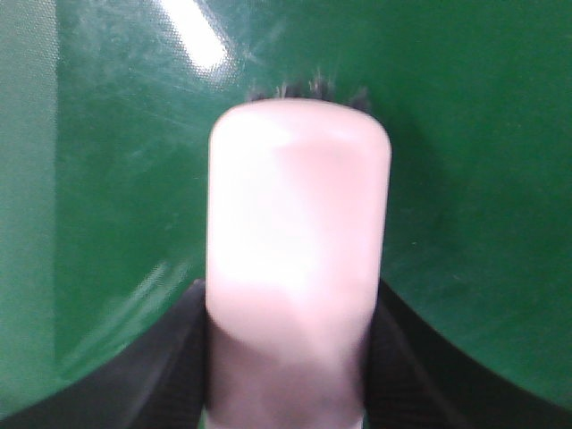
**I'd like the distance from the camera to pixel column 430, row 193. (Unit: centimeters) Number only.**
19

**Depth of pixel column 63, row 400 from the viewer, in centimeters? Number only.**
7

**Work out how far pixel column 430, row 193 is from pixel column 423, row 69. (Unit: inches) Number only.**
2

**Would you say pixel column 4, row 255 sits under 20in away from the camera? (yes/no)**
Yes

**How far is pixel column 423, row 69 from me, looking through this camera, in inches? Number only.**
7

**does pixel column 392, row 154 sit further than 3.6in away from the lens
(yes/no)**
Yes

